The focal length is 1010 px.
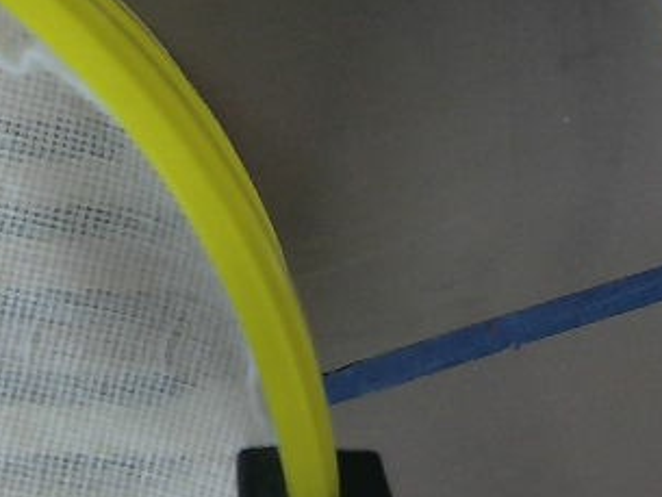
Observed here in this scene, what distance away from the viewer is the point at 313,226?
0.892ft

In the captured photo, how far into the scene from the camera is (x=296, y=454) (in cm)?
14.3

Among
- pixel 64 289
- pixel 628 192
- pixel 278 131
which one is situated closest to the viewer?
pixel 64 289

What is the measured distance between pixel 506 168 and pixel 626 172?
0.034 meters

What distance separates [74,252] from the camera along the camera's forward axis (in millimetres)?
171

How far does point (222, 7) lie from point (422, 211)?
0.077 meters

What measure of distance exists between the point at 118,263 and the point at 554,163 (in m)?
0.149

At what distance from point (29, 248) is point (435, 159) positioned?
0.133 meters

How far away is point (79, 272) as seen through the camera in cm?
17.2

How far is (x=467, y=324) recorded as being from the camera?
0.942 ft

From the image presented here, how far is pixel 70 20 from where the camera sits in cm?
12.4

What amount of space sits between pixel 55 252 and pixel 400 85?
4.91 inches

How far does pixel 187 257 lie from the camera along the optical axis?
0.548ft

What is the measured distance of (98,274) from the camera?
6.76 inches

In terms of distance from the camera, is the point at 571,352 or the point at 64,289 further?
the point at 571,352

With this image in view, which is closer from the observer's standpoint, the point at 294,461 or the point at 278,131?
the point at 294,461

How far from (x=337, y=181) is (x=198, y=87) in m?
0.045

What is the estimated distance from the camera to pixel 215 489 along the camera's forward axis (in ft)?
0.586

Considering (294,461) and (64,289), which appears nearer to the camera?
(294,461)

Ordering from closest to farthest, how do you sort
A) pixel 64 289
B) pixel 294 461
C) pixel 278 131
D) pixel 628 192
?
pixel 294 461
pixel 64 289
pixel 278 131
pixel 628 192

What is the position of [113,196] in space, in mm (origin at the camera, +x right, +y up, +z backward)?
(-36, 9, -166)

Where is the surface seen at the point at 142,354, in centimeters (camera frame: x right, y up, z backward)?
(-3.3, -1.8, -17.5)

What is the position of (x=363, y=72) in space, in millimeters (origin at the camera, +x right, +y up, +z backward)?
(9, 46, -264)
